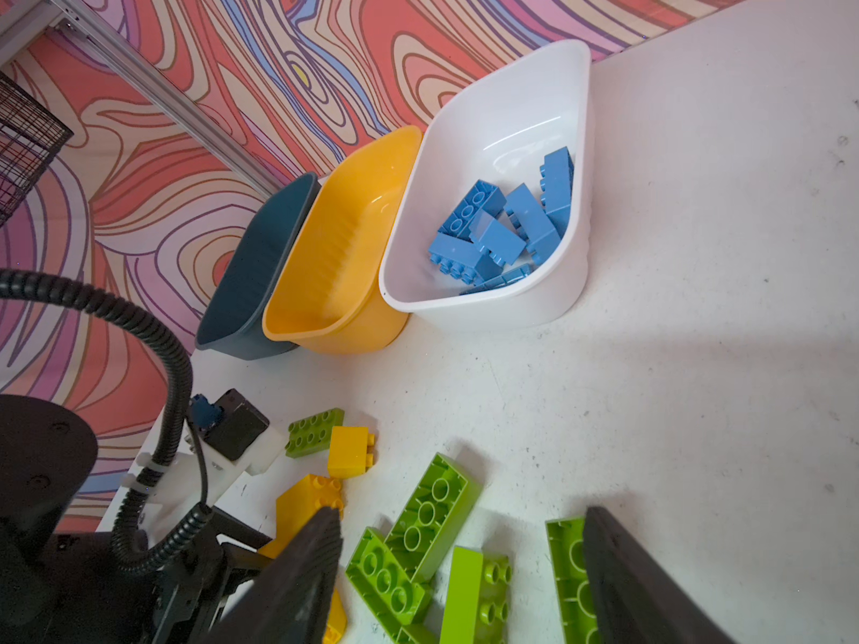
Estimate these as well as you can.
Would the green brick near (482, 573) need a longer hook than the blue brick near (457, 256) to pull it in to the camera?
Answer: No
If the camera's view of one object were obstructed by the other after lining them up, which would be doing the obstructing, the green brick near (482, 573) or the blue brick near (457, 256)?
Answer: The green brick
